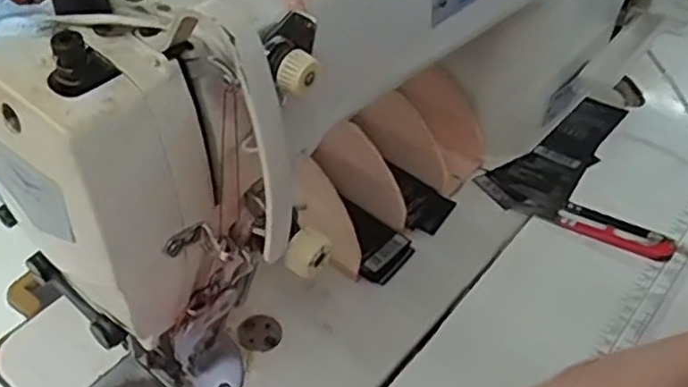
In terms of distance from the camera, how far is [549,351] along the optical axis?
42.1cm

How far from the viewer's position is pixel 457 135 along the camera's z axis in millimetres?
503

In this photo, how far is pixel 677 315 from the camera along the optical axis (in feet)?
1.402

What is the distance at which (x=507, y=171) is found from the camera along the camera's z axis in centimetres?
50.8

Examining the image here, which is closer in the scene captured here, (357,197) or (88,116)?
(88,116)

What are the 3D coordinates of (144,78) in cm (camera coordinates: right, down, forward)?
(-6.2, -3.6, 21.4)

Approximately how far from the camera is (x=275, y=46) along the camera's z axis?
23.5 centimetres

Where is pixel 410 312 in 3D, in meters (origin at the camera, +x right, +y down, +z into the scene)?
(0.039, 0.070, 0.425)

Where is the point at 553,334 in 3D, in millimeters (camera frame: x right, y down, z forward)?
(120, 81, 425)

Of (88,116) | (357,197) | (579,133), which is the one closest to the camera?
(88,116)

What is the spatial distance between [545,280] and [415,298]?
8.1cm

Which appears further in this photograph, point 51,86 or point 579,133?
point 579,133

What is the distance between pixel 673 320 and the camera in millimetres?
425

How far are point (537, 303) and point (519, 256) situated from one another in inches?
1.34

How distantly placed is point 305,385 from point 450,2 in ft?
0.685

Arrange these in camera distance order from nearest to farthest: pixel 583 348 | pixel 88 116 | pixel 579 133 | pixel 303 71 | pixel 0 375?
pixel 88 116 → pixel 303 71 → pixel 0 375 → pixel 583 348 → pixel 579 133

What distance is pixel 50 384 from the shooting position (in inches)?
14.66

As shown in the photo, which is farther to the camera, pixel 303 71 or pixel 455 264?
pixel 455 264

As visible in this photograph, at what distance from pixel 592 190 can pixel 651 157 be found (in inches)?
2.05

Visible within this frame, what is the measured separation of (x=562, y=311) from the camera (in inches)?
17.04

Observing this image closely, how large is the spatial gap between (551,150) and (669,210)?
0.085 metres

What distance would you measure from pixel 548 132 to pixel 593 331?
0.163 metres

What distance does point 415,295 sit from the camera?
1.424ft
